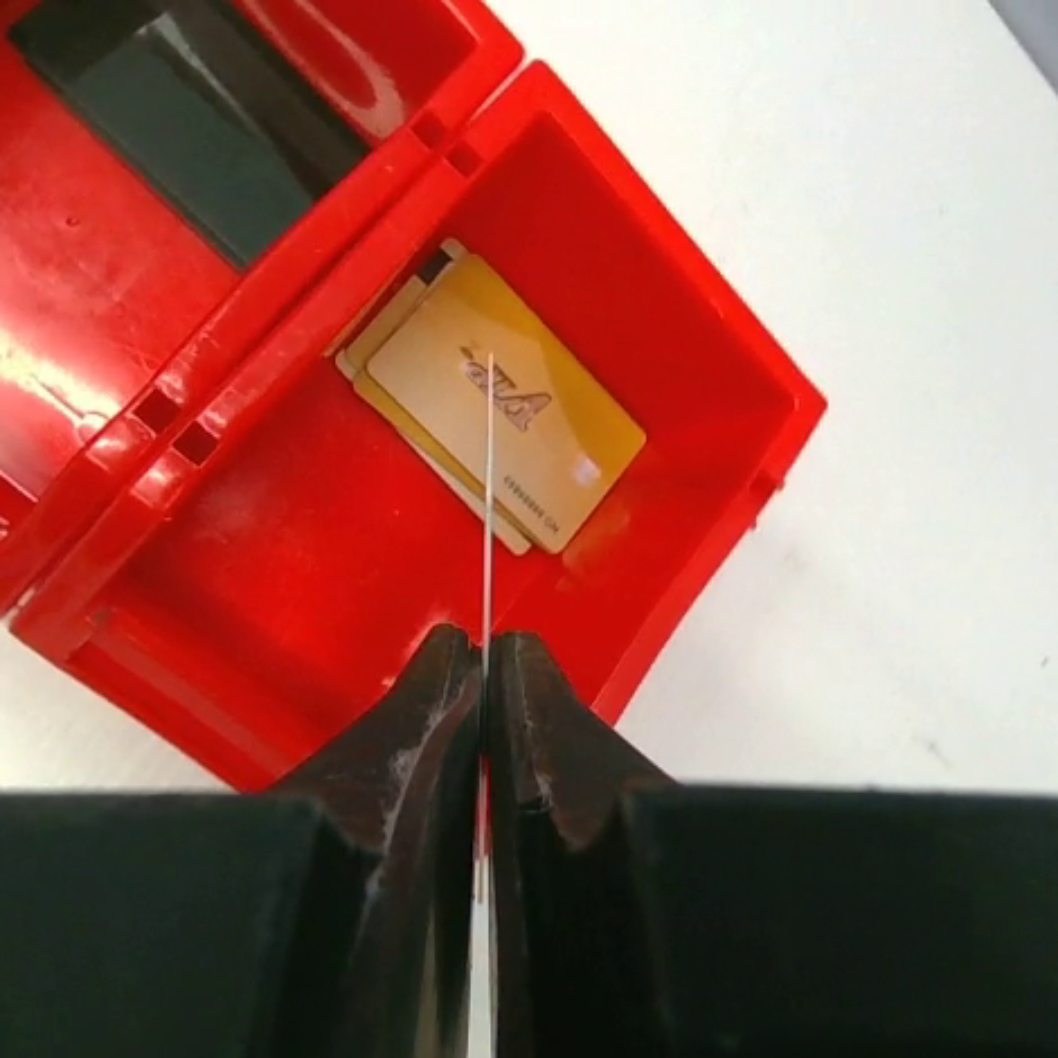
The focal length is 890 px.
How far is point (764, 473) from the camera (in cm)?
23.0
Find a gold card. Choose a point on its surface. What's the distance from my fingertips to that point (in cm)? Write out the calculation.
Where the fingertips would meet: at (483, 644), depth ≈ 14.9 cm
Gold card: at (566, 440), depth ≈ 28.4 cm
Forward = object depth − fingertip depth = 28.4 − 14.9 = 13.5 cm
Right of the fingertips ≈ 2.4 cm
Down from the fingertips ≈ -4.9 cm
Distance = √(forward² + right² + down²) = √(13.5² + 2.4² + (-4.9)²) = 14.6 cm
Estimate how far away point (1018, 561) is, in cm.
38.3
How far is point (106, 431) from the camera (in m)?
0.171
